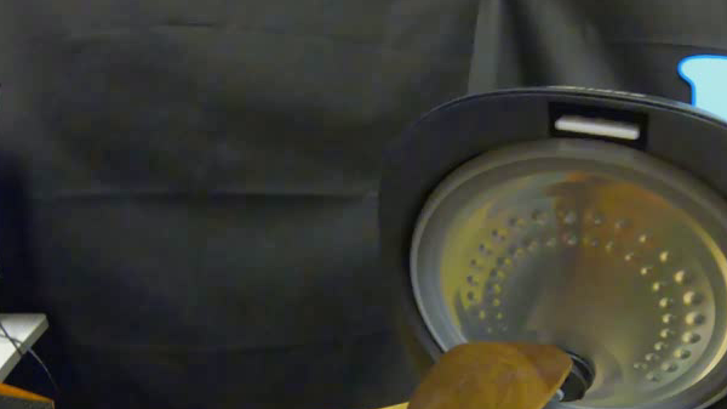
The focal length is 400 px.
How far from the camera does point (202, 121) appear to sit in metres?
0.799

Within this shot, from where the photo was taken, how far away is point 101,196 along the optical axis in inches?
28.19

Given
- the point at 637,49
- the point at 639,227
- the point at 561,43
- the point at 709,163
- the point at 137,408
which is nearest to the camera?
the point at 709,163

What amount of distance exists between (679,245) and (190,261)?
2.962 feet

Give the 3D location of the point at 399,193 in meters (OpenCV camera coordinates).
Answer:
(0.019, -0.007, 0.208)

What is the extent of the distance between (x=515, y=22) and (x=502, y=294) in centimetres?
78.3

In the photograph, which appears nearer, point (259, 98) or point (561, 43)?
point (561, 43)

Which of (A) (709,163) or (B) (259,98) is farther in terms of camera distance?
(B) (259,98)

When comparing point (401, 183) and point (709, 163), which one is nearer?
point (709, 163)

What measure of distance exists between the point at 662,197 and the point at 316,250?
90.6 centimetres

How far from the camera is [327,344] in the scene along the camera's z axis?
3.417ft

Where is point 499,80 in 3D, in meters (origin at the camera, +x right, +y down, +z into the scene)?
(0.286, -0.321, 0.786)

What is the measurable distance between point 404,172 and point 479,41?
784 millimetres

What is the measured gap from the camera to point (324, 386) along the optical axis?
105.3cm

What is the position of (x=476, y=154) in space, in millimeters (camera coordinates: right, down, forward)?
(50, -26, 169)

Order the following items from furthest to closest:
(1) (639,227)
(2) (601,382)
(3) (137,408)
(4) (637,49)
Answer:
(3) (137,408)
(4) (637,49)
(2) (601,382)
(1) (639,227)

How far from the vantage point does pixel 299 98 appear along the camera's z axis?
0.889 metres

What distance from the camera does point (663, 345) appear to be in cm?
13.8

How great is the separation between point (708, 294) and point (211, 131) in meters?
0.882

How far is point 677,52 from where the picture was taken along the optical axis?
48.2 centimetres

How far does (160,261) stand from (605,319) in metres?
0.879

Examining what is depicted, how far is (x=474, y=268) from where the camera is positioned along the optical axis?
209 millimetres

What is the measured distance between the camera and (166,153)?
77.3cm
